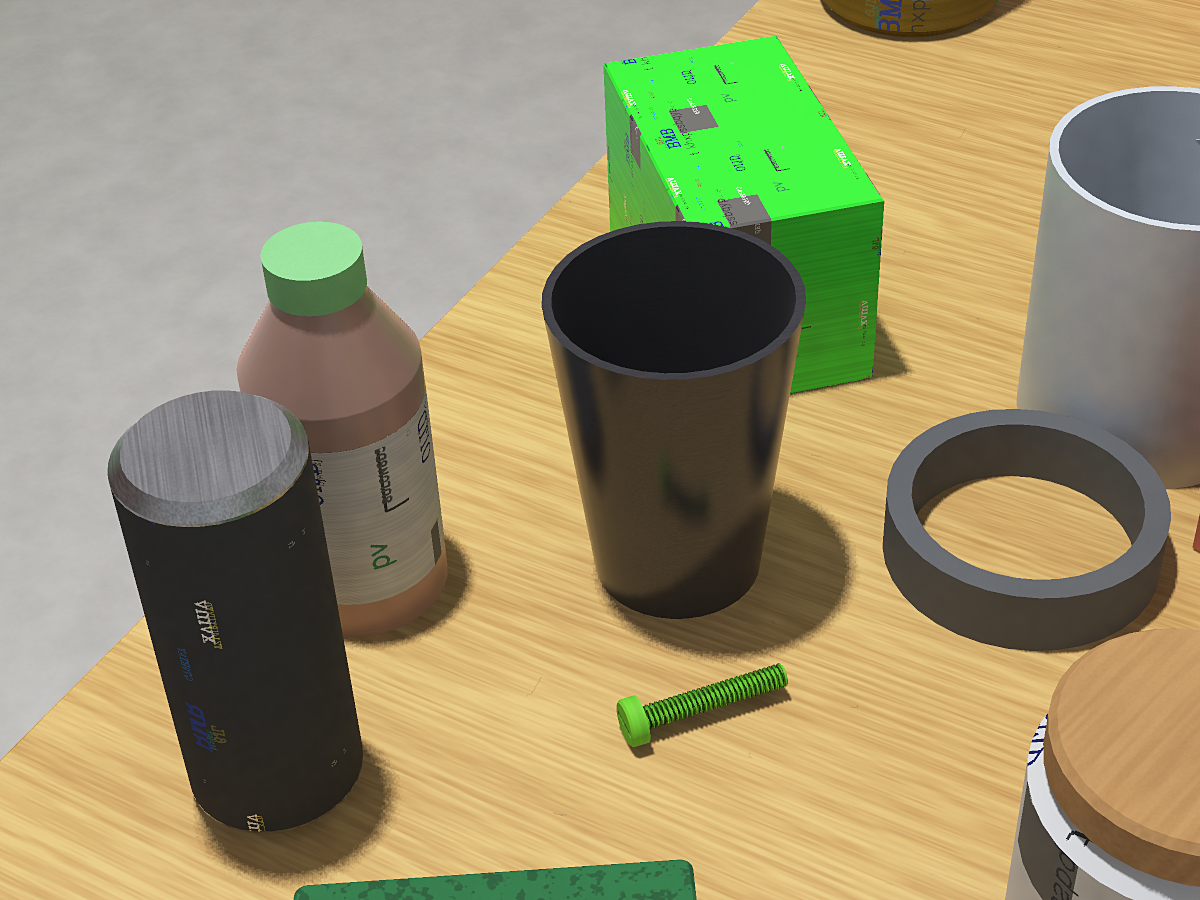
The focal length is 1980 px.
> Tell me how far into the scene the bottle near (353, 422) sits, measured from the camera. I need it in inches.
23 in
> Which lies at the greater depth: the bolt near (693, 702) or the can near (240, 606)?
The bolt
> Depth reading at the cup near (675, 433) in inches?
23 in
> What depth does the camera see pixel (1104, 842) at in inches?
18 in
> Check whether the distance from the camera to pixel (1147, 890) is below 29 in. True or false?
True
